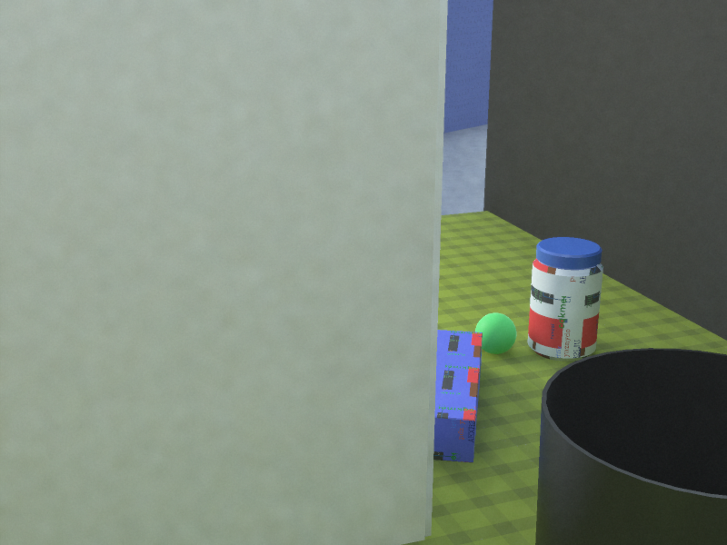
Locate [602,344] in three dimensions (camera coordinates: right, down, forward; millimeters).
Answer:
(246, 74, 983)

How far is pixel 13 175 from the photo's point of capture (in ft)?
1.634

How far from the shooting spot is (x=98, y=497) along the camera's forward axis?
0.571m

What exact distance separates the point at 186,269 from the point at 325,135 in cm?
11.0

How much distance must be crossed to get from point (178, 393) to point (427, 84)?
23.5 cm

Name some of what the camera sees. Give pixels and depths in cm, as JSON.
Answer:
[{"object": "box", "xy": [456, 394], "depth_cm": 78.7}, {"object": "jar", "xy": [565, 298], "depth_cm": 91.6}, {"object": "ball", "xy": [496, 332], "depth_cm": 93.6}]

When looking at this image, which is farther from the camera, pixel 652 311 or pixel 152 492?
pixel 652 311

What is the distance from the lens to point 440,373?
825 mm

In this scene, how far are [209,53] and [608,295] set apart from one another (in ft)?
2.385

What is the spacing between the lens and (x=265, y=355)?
57.7 centimetres

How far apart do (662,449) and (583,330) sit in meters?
0.232

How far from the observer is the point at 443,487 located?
28.52 inches

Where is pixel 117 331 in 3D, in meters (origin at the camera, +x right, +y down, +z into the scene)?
(-0.140, 0.034, 0.543)

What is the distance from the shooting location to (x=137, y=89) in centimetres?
50.5

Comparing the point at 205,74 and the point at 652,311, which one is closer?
the point at 205,74

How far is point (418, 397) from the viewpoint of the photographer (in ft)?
2.041

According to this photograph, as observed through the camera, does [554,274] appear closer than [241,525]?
No

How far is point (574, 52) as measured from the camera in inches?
47.17
